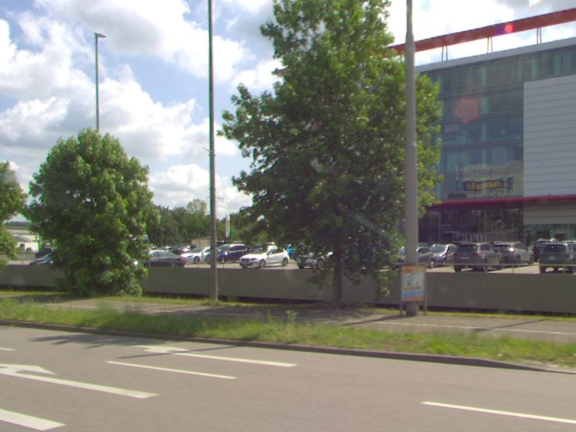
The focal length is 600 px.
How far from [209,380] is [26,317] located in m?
11.7

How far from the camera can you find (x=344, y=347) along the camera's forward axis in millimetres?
10995

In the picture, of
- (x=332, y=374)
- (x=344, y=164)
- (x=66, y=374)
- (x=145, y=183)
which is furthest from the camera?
(x=145, y=183)

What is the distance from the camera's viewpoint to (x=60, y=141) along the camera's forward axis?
1045 inches

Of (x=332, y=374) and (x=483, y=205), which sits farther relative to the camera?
(x=483, y=205)

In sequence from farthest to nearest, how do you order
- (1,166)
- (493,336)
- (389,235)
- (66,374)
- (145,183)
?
(1,166), (145,183), (389,235), (493,336), (66,374)

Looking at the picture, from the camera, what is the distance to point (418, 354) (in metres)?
9.83

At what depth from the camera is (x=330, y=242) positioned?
16.9 metres

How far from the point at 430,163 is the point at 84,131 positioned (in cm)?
1558

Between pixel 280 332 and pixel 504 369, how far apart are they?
503 cm

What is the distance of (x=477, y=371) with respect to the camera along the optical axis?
8638 mm

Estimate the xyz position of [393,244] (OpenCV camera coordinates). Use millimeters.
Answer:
(3205, 813, 17928)

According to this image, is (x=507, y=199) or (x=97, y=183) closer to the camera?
(x=97, y=183)

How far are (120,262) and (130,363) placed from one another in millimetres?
16475

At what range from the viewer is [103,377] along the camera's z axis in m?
8.96

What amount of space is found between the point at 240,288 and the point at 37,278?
17.5m

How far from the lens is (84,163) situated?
25.8 m

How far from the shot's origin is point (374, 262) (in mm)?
19015

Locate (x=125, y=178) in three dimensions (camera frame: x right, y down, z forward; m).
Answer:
(-6.65, -1.42, 26.67)

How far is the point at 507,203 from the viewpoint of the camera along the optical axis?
6783 cm

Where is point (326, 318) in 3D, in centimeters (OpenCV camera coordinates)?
(102, 256, 1549)

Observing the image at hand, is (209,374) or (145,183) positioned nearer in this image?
(209,374)

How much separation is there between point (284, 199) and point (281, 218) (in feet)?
9.29
